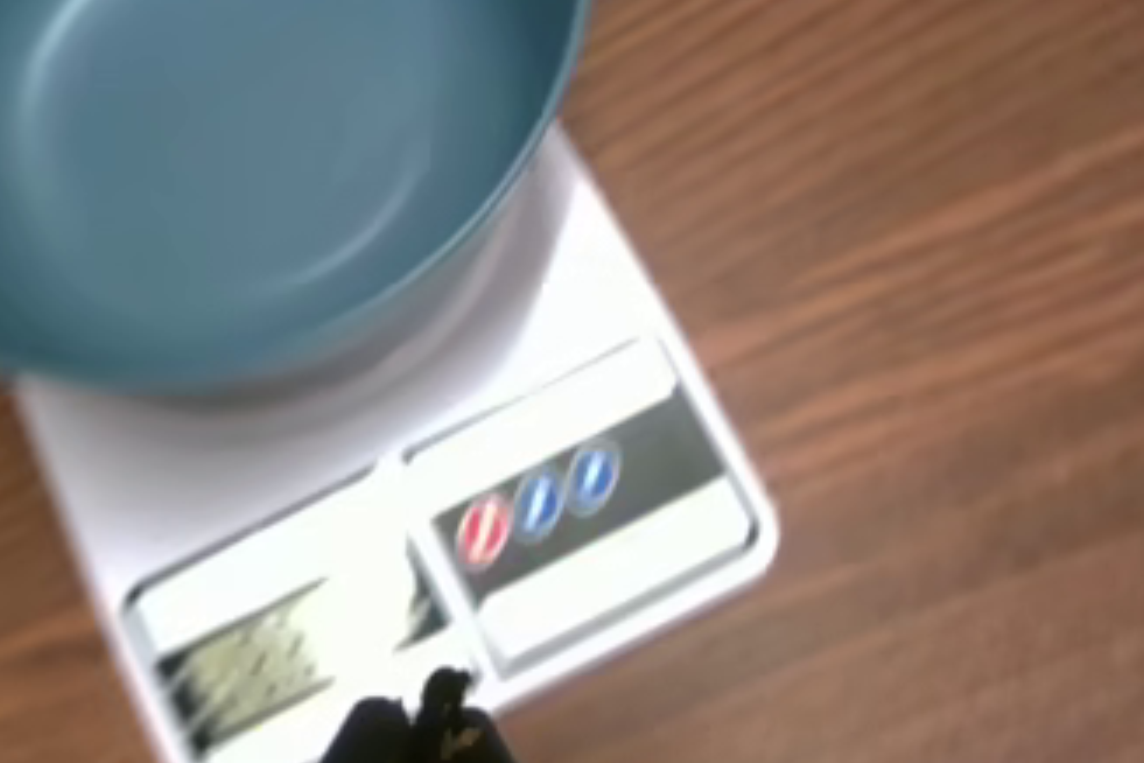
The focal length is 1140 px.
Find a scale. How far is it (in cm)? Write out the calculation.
Position in the image: (474, 509)
Endpoints: (102, 625), (687, 346)
Apparent size = sqrt((687 - 102)^2 + (625 - 346)^2) = 648 px
Physical size: about 15.4 cm
Depth = focal length * physical size / apparent size = 1140 * 15.4 / 648 = 27.1 cm
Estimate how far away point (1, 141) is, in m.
0.28
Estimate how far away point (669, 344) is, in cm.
27.3
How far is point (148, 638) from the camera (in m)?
0.27
